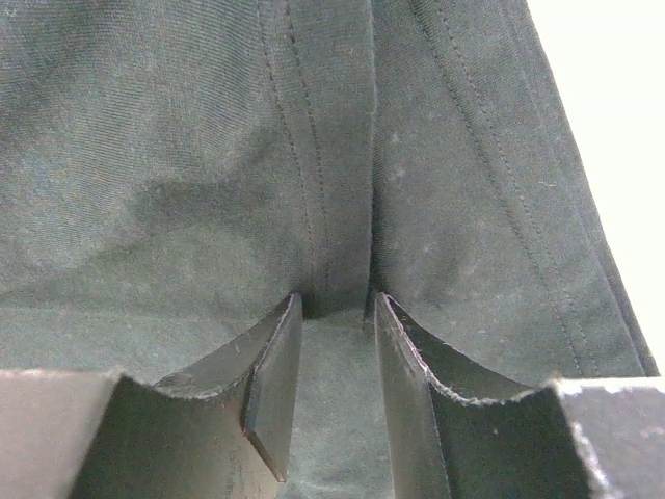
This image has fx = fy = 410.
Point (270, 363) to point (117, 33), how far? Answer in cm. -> 8.2 cm
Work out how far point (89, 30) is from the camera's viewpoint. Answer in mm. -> 92 mm
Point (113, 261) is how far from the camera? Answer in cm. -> 13.5 cm
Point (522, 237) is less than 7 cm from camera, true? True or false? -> False
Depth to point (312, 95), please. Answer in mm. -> 104 mm
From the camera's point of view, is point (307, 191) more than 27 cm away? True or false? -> False
